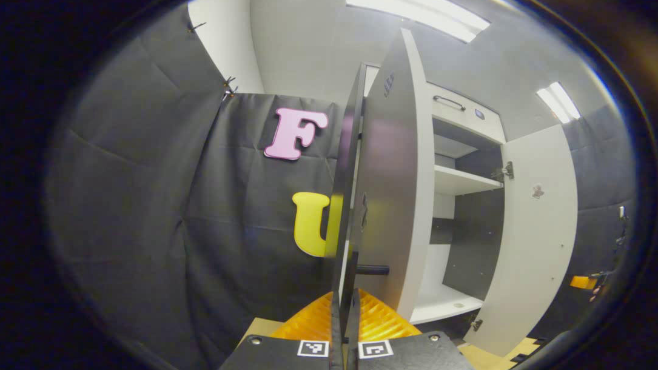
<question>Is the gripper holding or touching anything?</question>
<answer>Its orange fingers are close to an upright panel, but it isn't clear whether they are touching it.</answer>
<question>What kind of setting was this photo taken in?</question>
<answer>An indoor space with dark curtains</answer>
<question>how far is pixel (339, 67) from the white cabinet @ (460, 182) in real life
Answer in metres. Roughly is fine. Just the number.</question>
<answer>0.88</answer>
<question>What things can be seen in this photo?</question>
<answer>Open cabinet, two hanging letters, dark curtains, ceiling lights, gripper fingers</answer>
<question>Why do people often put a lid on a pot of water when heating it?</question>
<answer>The lid keeps heat in, so the water boils sooner.</answer>
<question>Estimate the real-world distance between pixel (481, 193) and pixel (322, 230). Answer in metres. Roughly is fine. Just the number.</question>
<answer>0.29</answer>
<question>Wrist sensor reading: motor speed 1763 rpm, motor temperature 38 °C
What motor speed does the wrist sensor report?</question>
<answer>The wrist sensor reports a motor speed of 1763 rpm.</answer>
